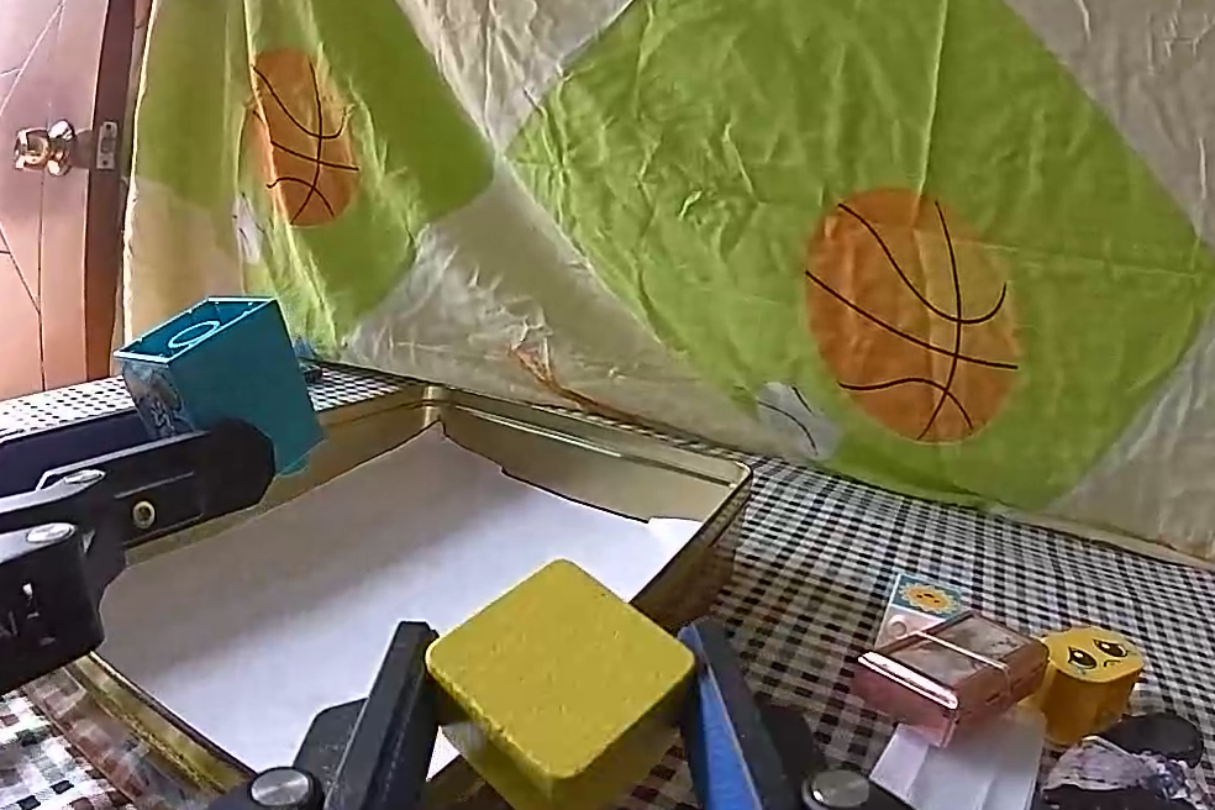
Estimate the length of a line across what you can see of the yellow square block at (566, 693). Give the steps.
Real size ≈ 3.3 cm
Edges: (483, 610), (645, 772)
Apparent size = √((645 − 483)² + (772 − 610)²) = 229 px
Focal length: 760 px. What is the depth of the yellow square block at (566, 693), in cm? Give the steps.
Distance from the camera = focal length × real size ÷ apparent size = 760 × 3.3 ÷ 229 = 11.0 cm
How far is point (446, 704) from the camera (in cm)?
10.3
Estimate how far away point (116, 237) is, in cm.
72.5
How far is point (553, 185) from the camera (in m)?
0.538
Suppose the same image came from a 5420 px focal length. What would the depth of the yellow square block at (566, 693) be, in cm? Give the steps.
Distance from the camera = focal length × real size ÷ apparent size = 5420 × 3.3 ÷ 229 = 78.1 cm
